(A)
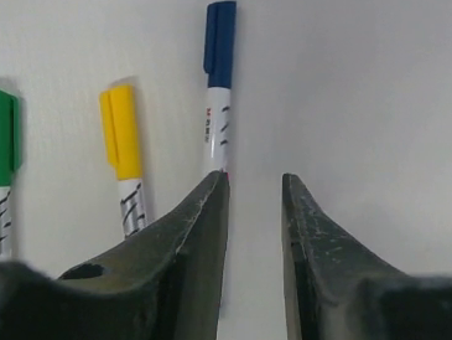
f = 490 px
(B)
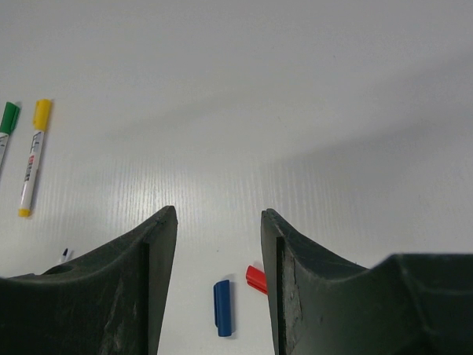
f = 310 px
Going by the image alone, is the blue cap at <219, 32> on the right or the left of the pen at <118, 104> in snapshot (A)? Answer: Right
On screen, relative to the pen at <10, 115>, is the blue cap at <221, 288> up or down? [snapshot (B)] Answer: Down
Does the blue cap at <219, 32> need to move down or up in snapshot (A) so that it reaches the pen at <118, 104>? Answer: Down
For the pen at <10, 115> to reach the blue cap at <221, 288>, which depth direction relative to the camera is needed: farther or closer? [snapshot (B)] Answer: Closer
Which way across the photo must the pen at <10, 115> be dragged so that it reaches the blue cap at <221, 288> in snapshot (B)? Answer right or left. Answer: Right
